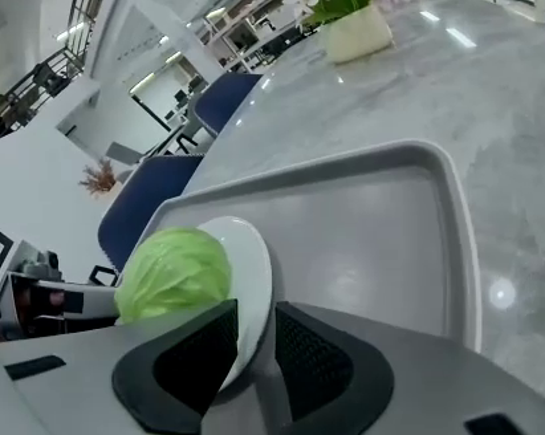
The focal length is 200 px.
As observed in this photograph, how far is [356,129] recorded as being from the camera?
199 mm

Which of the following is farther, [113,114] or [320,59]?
[113,114]

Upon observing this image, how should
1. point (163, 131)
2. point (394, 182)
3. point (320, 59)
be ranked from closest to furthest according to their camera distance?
point (394, 182) → point (320, 59) → point (163, 131)

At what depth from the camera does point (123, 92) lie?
389.2cm

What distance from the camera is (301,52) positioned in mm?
536

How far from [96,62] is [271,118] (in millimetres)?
4686

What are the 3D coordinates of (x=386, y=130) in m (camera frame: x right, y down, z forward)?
(0.113, -0.083, 0.174)

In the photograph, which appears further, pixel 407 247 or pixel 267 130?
pixel 267 130

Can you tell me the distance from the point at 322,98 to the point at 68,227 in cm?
285.3

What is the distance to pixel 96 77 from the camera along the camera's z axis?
2.617m

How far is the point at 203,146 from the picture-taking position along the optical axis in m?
1.664

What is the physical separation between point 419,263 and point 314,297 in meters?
0.066

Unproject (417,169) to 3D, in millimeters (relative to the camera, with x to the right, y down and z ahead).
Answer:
(97, -31, 118)

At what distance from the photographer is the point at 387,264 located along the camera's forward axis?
0.366 feet

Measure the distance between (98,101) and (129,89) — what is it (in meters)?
0.996

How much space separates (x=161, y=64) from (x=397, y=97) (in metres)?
6.992

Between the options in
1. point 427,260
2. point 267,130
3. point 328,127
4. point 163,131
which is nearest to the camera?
point 427,260

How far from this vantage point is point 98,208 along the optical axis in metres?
1.983

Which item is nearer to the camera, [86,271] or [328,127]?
[328,127]

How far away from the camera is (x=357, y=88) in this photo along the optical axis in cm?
24.1

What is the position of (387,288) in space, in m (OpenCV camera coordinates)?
(0.066, 0.041, 0.105)

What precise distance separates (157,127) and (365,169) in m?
6.198

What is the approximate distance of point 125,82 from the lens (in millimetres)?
3889
